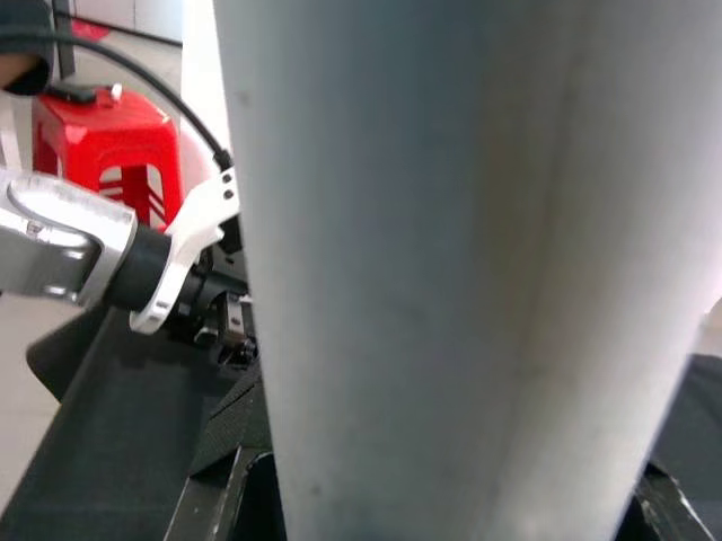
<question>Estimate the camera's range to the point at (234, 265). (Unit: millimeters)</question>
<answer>about 265 mm</answer>
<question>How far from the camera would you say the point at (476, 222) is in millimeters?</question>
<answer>about 44 mm</answer>
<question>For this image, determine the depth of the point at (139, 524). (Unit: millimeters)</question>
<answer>about 196 mm</answer>
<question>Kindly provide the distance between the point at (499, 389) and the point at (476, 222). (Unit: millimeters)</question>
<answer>about 18 mm</answer>
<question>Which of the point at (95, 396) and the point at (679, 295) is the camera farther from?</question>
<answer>the point at (95, 396)</answer>
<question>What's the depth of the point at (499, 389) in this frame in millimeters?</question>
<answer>about 48 mm</answer>
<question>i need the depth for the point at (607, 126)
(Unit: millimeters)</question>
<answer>about 41 mm</answer>
